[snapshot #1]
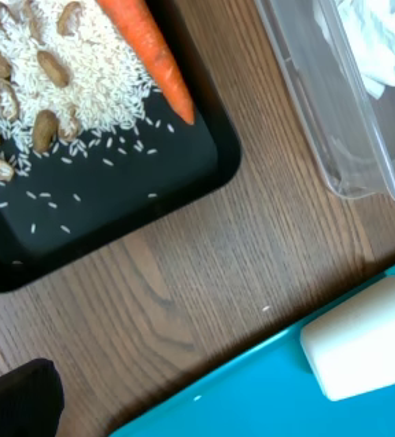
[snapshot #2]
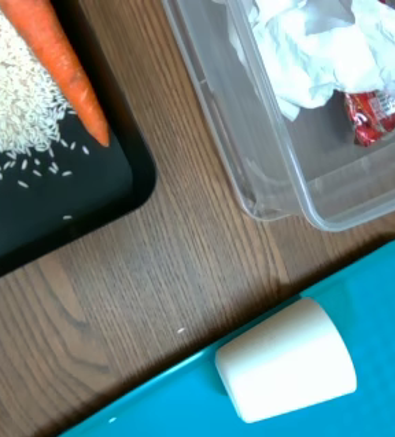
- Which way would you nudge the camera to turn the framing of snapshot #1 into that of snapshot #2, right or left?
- right
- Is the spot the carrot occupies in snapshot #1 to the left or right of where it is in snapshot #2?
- right
